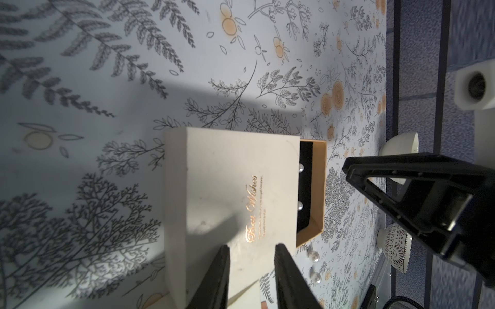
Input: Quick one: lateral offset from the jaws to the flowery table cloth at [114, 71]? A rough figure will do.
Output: My estimate is 0.07 m left.
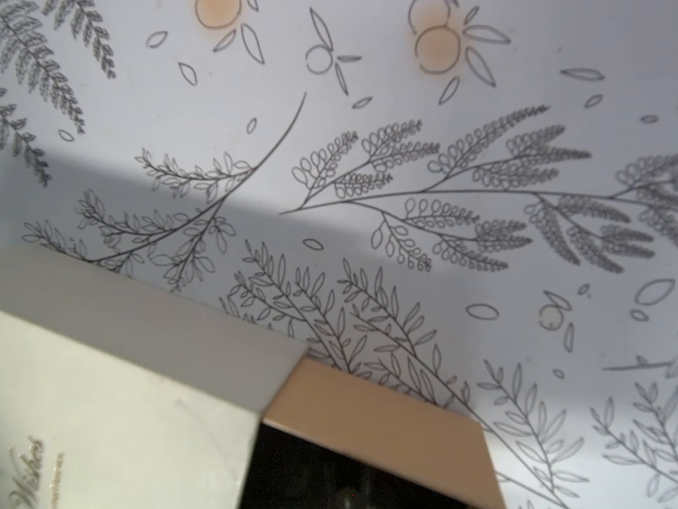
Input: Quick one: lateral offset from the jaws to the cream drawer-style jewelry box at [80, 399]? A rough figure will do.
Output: My estimate is 0.06 m left.
